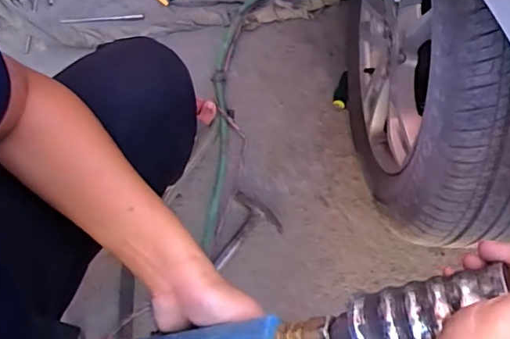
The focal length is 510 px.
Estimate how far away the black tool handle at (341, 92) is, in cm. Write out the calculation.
Opposite edges: (345, 70), (340, 109)
True size: about 8.4 cm
Size in pixels = sqrt((345 - 340)^2 + (109 - 70)^2) = 39 px
Depth = focal length * true size / size in pixels = 510 * 8.4 / 39 = 109.8 cm
